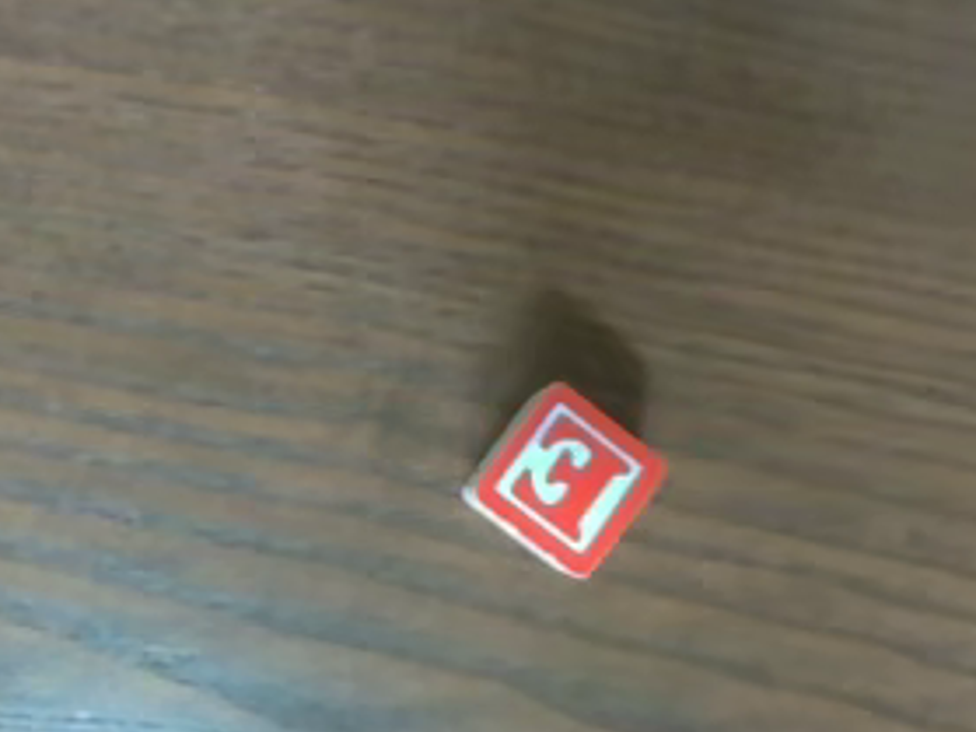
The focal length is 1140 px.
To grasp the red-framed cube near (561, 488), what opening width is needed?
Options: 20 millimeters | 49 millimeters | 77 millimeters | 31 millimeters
31 millimeters
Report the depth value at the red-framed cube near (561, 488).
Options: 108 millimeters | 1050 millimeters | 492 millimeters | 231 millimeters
231 millimeters
